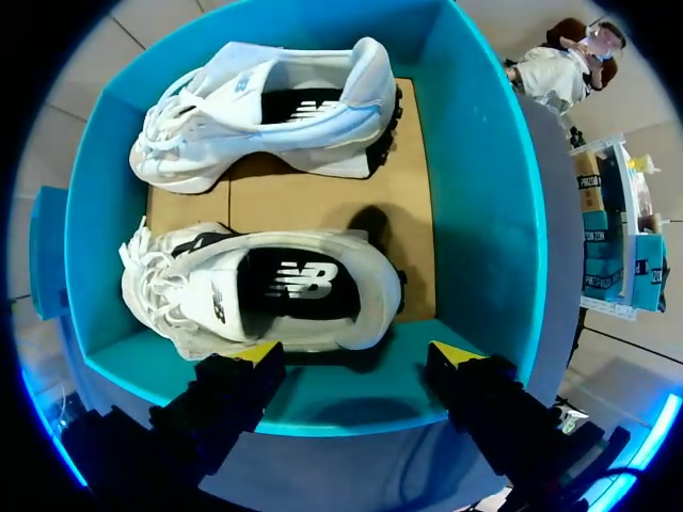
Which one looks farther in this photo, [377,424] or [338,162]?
[338,162]

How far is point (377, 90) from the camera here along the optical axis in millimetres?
103

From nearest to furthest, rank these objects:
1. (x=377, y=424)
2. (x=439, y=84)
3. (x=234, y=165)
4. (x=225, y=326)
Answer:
(x=377, y=424)
(x=225, y=326)
(x=439, y=84)
(x=234, y=165)

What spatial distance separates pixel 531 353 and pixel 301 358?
0.15 m

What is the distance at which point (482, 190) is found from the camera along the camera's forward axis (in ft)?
0.41

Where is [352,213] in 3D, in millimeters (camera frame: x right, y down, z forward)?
(-4, -46, 211)

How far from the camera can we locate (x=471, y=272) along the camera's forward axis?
152 mm

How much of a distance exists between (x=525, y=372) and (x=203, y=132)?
0.784ft

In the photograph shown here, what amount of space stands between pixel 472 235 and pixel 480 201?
0.089 ft

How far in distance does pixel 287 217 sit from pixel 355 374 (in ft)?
0.51

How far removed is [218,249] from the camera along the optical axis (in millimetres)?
109

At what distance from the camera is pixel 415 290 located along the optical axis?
218mm

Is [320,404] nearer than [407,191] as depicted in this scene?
Yes

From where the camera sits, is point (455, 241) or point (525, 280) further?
point (455, 241)

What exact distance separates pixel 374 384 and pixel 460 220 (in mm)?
134

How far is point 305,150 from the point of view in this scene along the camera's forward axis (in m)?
0.16

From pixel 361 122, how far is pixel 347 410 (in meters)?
0.17

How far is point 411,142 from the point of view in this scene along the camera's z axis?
208 mm

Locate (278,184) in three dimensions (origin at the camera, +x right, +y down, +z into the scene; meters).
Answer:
(-0.078, -0.078, 0.205)

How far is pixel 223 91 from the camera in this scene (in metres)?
0.10

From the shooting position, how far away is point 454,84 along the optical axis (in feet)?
0.41

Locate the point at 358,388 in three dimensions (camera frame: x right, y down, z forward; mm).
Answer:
(1, 71, 113)

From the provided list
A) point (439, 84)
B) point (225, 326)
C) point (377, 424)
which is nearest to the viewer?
point (377, 424)
